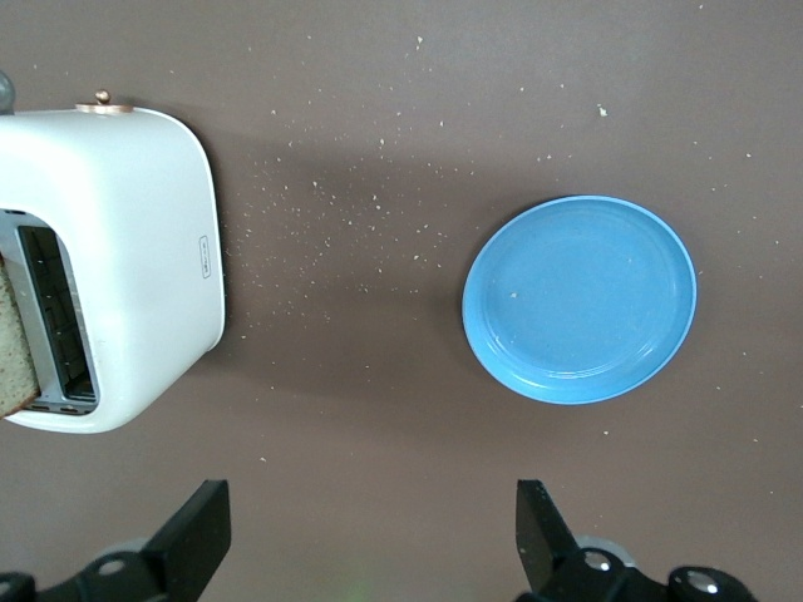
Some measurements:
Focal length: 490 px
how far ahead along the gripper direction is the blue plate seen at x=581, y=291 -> roughly 27.8 centimetres
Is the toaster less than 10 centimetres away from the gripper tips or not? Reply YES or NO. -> NO
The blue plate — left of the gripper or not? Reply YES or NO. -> NO
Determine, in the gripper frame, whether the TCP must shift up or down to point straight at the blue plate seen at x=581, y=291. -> up
